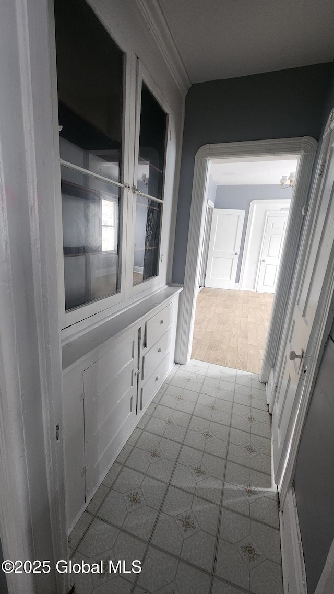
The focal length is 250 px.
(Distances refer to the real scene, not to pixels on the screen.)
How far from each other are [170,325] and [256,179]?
454 cm

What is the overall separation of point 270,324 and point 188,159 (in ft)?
5.69

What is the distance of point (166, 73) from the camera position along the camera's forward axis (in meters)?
1.84

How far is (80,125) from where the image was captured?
1128 millimetres

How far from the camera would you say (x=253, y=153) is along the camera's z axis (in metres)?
2.08

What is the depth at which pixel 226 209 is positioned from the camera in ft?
19.8

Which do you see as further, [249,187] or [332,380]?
[249,187]

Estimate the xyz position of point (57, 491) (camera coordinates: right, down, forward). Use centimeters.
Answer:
(-35, 62, 80)

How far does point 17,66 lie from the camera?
460mm

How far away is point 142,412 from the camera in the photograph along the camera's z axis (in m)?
1.94

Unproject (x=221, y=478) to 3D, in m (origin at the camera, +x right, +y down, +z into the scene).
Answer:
(0.33, 1.10, 1.50)

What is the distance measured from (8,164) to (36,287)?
256 mm

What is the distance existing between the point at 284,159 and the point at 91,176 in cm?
175

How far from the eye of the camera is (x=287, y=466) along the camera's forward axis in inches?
51.9

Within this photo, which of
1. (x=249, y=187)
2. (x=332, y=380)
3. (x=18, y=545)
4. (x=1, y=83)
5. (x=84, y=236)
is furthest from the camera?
(x=249, y=187)

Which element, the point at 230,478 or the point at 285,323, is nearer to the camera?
the point at 230,478

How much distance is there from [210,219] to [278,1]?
4.77m

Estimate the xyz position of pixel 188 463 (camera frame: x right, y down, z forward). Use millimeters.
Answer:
(135, 1065, 1584)

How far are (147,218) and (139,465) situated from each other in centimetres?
172

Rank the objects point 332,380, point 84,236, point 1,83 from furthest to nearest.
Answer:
point 84,236 → point 332,380 → point 1,83

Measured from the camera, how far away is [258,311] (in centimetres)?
475

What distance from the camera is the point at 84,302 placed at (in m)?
1.30

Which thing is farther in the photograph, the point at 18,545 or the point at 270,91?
the point at 270,91
